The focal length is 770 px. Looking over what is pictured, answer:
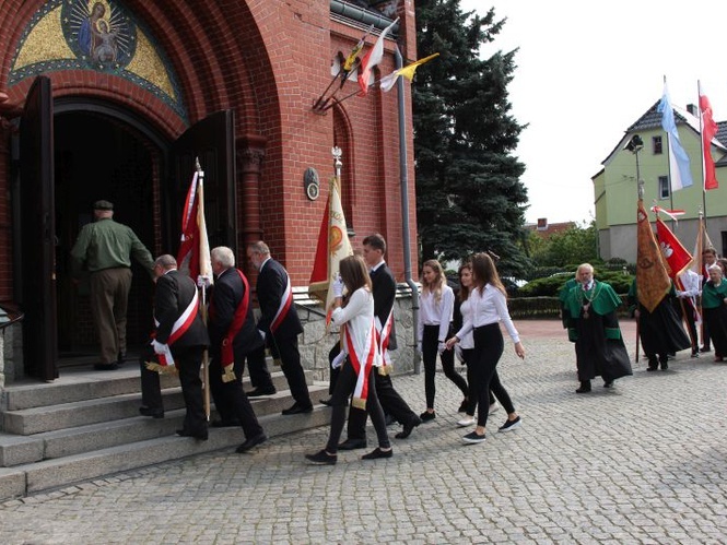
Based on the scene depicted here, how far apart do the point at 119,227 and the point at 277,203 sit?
2.47m

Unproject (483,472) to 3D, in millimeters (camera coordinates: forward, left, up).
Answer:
(6250, -977, -1626)

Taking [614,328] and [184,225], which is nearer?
[184,225]

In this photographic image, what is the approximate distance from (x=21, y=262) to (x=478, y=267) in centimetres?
469

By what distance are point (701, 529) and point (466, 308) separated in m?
3.39

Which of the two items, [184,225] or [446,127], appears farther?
[446,127]

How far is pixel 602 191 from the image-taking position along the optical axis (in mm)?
51032

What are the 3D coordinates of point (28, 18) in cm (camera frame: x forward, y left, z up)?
(836, 366, 278)

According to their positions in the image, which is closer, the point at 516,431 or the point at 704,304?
the point at 516,431

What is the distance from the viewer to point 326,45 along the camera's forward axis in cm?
1121

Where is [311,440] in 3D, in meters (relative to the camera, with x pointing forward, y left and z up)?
(7.71, 0.53, -1.69)

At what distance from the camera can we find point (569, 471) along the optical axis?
20.3 ft

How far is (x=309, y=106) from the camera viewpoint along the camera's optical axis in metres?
10.8

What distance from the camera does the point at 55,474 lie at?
5.97 meters

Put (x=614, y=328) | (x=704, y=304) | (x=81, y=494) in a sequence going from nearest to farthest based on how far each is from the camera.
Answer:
(x=81, y=494) < (x=614, y=328) < (x=704, y=304)

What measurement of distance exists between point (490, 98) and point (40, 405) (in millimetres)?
18483

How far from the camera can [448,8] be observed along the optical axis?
2308 cm

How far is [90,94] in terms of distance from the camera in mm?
8999

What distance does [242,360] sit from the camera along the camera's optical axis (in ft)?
24.2

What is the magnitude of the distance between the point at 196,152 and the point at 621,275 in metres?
21.2

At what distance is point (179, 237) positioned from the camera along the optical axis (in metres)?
9.96

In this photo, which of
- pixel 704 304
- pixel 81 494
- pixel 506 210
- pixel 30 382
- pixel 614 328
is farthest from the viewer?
pixel 506 210

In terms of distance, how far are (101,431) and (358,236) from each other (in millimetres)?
7054
